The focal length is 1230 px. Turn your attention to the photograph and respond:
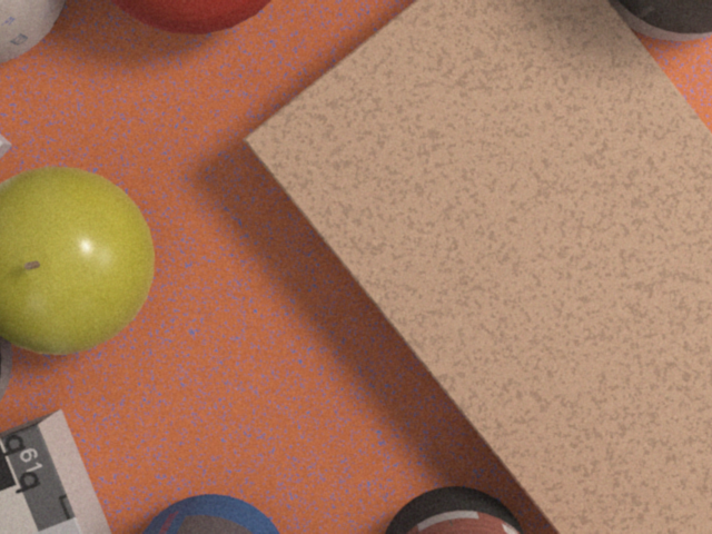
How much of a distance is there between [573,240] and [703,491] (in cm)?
10.3

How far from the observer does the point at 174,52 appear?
48.2 cm

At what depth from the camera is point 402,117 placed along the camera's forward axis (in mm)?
441

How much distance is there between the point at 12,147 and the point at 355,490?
0.628ft

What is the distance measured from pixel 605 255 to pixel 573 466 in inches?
3.06

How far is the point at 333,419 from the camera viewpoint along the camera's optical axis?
48.9 centimetres

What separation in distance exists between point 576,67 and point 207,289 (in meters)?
0.166

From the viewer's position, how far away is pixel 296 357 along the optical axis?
1.601 feet

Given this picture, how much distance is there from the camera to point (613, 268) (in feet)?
1.454

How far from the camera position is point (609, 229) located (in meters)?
0.442

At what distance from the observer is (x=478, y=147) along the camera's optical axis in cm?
44.1

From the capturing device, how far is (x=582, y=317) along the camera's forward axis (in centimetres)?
44.4

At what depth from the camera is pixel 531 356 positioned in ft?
1.459

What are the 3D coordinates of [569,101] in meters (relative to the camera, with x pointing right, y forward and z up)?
(0.076, 0.440, 0.059)

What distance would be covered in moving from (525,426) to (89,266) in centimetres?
16.6

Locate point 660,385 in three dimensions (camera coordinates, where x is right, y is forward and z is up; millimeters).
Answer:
(110, 445, -43)

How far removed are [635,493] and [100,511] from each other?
0.208 meters

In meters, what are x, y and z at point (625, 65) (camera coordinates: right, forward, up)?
(0.097, 0.440, 0.072)
